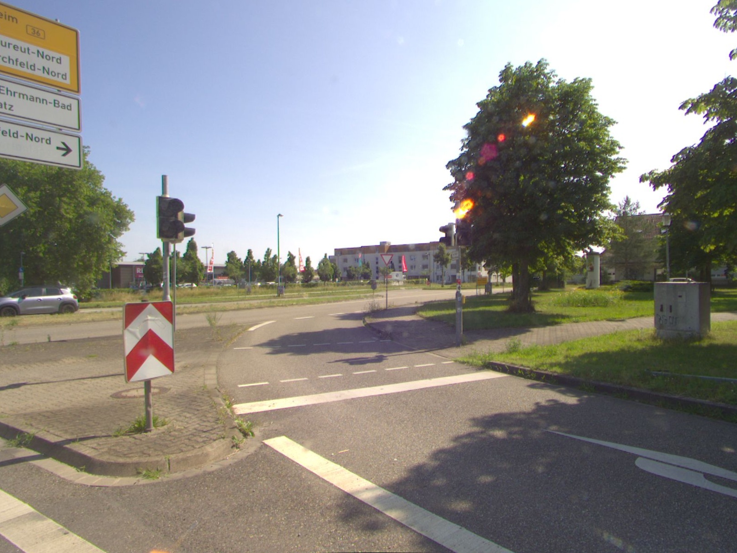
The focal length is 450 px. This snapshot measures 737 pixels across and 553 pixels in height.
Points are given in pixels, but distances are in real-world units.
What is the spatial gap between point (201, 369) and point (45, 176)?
41.3 metres

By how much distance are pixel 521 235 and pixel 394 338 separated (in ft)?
20.2

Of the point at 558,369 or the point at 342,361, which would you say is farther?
the point at 342,361

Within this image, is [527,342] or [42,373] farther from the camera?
[527,342]

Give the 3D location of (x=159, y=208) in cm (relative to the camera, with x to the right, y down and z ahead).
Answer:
(-380, -118, 831)

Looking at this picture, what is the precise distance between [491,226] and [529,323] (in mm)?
4250

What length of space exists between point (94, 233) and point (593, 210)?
44742 millimetres

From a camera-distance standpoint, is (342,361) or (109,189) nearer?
(342,361)

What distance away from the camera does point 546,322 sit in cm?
1483

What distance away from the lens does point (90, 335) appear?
13952 millimetres

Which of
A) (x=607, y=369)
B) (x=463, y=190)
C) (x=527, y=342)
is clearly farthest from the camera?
(x=463, y=190)

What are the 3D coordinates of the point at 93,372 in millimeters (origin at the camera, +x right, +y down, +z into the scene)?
(-5052, 1694, 8363)

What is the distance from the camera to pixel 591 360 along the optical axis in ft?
26.5

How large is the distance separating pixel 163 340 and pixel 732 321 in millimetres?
16527

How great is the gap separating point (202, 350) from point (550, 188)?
13.1 m

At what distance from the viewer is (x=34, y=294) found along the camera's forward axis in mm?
23702

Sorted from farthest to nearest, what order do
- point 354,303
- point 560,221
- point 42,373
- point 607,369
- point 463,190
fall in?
point 354,303
point 463,190
point 560,221
point 42,373
point 607,369

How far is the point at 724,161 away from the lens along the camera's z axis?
8672 millimetres

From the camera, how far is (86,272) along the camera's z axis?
1901 inches

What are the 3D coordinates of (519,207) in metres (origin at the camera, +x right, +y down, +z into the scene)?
(5.71, -2.51, 17.06)

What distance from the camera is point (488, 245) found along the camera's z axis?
17686 millimetres

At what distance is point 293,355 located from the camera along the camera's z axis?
34.7ft

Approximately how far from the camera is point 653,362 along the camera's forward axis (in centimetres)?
767
